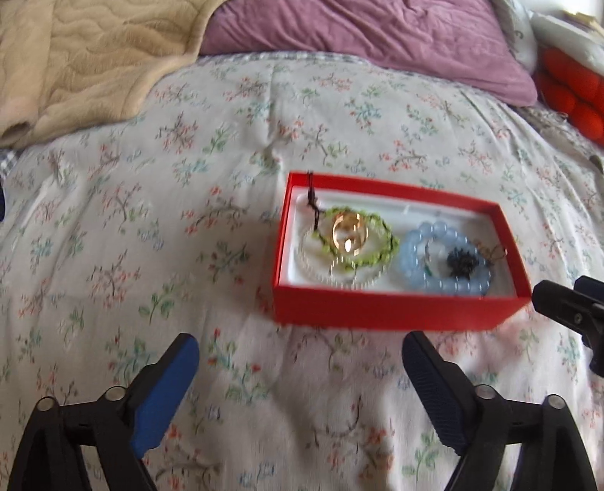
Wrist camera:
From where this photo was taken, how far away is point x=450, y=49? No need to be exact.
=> 0.42 m
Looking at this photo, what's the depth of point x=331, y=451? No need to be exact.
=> 0.14 m
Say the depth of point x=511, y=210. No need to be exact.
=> 0.26 m
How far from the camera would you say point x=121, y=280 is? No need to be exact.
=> 0.19 m
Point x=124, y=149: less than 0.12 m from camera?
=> no
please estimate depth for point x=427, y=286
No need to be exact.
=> 0.17 m
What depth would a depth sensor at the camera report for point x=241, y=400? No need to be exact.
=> 0.15 m
